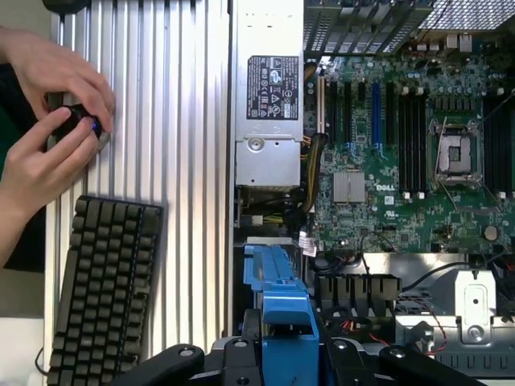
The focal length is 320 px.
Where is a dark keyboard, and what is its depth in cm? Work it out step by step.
Pixel: (115, 235)
Opposite edges: (62, 288), (148, 302)
Size in pixels = √((148 - 62)² + (302 - 288)²) = 87 px
Physical size ≈ 12.0 cm
Depth = focal length × physical size / size in pixels = 320 × 12.0 / 87 = 44.1 cm
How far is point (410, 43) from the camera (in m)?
0.44
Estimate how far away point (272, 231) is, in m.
0.41
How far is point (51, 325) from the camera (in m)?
0.46
